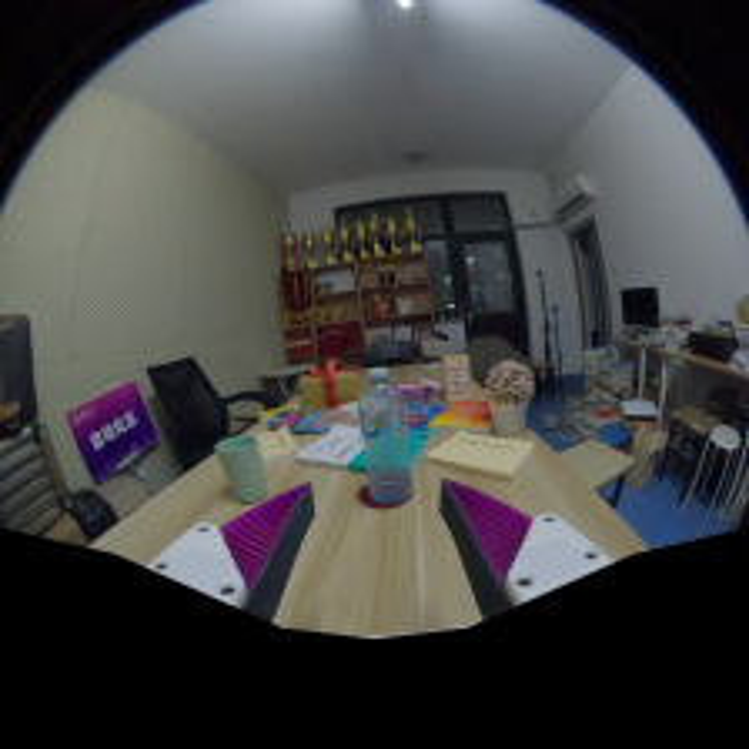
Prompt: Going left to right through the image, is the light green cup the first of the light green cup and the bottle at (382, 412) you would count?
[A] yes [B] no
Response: A

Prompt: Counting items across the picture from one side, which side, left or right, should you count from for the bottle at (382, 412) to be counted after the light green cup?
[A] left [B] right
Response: A

